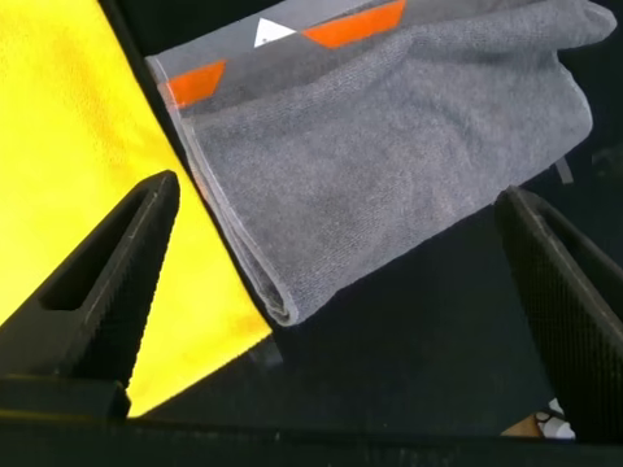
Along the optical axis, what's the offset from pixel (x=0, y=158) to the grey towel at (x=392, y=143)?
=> 0.090 m
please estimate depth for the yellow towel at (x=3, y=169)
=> 0.224 m
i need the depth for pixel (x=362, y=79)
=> 0.304 m
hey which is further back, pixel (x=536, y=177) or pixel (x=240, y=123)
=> Pixel (x=536, y=177)
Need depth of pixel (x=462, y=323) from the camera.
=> 0.341 m
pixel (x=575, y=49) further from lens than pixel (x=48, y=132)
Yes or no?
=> Yes
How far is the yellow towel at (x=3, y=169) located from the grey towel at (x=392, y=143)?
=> 0.250 m
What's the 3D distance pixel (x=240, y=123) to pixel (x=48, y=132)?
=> 0.112 m
